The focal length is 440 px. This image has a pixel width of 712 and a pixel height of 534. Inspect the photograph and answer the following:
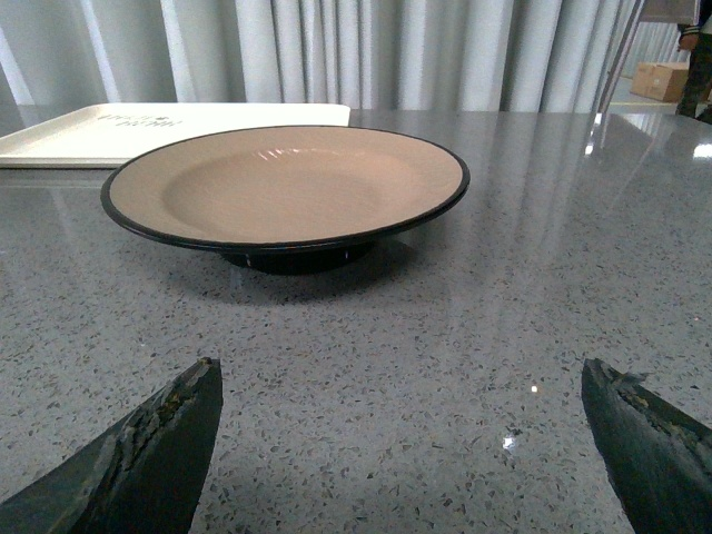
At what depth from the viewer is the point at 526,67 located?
0.662m

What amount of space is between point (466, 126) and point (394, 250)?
401 millimetres

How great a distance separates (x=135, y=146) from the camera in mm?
505

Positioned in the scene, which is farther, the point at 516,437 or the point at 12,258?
the point at 12,258

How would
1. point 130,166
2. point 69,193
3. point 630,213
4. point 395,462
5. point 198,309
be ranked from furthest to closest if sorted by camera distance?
1. point 69,193
2. point 630,213
3. point 130,166
4. point 198,309
5. point 395,462

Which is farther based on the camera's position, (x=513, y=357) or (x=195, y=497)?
(x=513, y=357)

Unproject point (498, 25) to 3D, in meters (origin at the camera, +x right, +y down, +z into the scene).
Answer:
(0.202, -0.351, 0.623)

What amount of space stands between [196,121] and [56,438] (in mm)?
525

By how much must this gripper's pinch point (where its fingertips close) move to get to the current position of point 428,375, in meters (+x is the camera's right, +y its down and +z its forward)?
(0.024, 0.022, 0.092)

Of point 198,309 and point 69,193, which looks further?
point 69,193

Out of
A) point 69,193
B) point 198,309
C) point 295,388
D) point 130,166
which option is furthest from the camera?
point 69,193

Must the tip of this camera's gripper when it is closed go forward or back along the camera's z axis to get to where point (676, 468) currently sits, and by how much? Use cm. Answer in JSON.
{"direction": "back", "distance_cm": 2.8}

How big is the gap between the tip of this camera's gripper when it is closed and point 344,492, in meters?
0.069

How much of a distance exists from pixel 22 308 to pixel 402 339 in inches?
8.12

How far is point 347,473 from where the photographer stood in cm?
15.2

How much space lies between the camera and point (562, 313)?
0.766 ft

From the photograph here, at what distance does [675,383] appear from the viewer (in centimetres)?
18.9

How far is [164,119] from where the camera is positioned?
0.616 meters

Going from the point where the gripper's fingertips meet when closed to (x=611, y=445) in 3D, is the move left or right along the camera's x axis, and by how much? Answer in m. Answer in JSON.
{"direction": "right", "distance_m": 0.044}

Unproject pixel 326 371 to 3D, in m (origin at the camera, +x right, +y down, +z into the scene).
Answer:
(-0.013, 0.044, 0.196)

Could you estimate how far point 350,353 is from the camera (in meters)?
0.206

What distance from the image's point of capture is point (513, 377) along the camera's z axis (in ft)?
0.628

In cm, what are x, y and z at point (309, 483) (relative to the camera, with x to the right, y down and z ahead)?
(-1.6, 7.1, 14.9)

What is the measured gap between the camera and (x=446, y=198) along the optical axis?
24.0 cm

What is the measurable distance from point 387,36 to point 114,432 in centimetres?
70.0

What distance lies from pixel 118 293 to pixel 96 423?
99mm
